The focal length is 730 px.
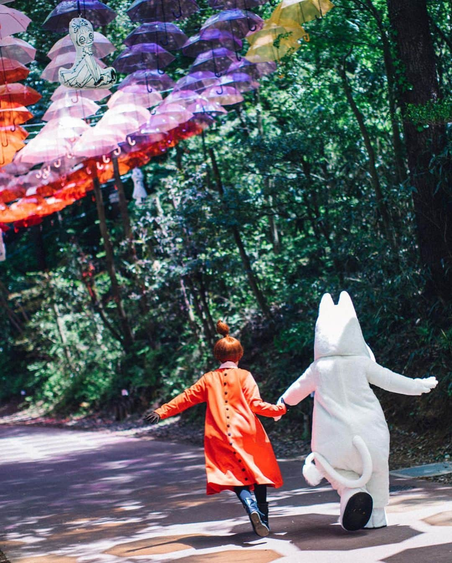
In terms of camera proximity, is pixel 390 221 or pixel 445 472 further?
pixel 390 221

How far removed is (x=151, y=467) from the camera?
10.4 metres

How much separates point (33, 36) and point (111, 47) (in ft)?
13.0

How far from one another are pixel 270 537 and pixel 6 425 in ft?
55.4

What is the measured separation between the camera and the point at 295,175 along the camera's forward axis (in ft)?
43.5

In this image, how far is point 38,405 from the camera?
2383 cm

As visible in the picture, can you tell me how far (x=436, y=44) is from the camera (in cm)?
1082

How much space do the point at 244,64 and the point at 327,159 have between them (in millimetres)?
3450

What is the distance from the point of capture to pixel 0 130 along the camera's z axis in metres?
10.1

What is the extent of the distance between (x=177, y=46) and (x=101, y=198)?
9.16 meters

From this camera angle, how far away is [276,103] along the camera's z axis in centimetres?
1370

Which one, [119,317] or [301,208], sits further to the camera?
[119,317]

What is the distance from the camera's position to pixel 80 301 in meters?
21.1

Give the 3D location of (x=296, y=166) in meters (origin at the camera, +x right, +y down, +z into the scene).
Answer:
(1.24, -2.02, 12.88)

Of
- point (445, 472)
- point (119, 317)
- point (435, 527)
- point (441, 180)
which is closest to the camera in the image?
point (435, 527)

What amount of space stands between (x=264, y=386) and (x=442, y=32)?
21.7 ft

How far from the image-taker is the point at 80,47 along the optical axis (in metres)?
7.59

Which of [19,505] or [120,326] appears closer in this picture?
[19,505]

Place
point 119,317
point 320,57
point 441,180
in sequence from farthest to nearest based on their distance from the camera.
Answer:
point 119,317
point 320,57
point 441,180

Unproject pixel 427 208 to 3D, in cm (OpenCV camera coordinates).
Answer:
(265, -96, 966)

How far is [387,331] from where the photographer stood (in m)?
10.6

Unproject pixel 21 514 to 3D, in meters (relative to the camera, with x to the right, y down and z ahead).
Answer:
(-2.18, 2.48, 7.78)

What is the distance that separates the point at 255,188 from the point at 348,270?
343 cm
